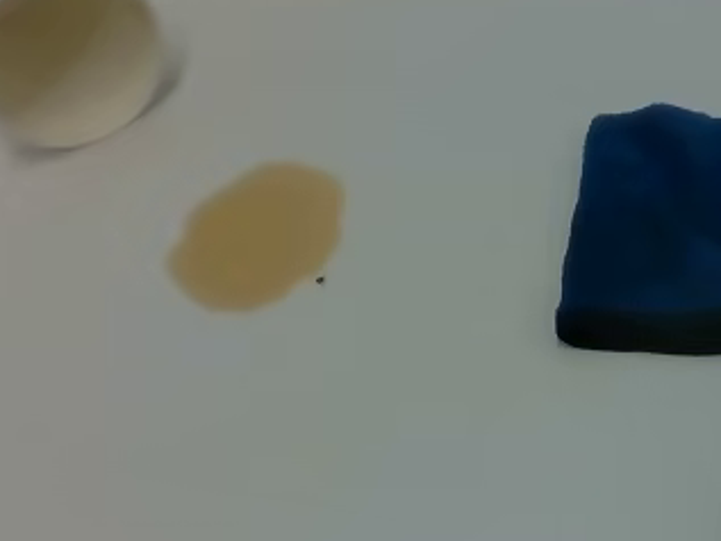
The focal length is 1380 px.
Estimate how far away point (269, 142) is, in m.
0.654
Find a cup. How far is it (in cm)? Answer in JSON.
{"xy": [53, 32], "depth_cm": 63.7}
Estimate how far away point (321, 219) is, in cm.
62.6
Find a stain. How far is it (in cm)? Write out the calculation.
Pixel: (258, 237)
Endpoints: (182, 288), (339, 186)
Size in the image = sqrt((339 - 182)**2 + (288 - 186)**2) = 187 px
Physical size ~ 8.5 cm
Depth = focal length * physical size / size in the image = 1380 * 8.5 / 187 = 62.7 cm
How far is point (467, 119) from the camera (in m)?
0.654
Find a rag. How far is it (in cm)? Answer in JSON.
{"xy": [690, 228], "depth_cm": 59.1}
